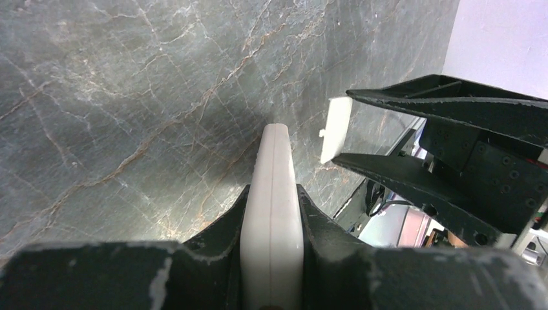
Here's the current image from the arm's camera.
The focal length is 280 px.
When you look at this photo, can you tell me which of the two, point (96, 87) or point (223, 247), is positioned farther away from the camera that took it?
point (96, 87)
I'd like the distance from the camera to point (364, 22). Answer in cm. Just the number.
25.2
Give the depth of point (164, 206) relative to the camera. Answer in cm. Just the number.
14.5
Length of the straight line joining point (96, 87) and point (338, 101) in cm? Just the number.
14.3
Give me the range from the camera to point (347, 139). Answer in cm. Just the number.
30.5
Depth estimate for point (185, 92), please. Answer in cm. Just the number.
13.3
